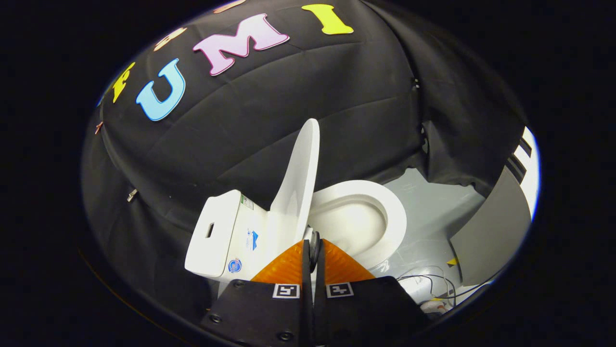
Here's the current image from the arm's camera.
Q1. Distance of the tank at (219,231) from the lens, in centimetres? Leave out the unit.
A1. 39

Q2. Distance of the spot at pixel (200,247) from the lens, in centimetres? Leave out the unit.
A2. 35

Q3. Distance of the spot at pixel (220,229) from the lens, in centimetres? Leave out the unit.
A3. 40

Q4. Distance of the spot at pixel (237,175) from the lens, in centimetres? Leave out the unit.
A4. 73

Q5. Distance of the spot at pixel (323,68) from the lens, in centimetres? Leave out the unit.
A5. 50

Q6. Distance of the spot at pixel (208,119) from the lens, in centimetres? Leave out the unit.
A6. 53

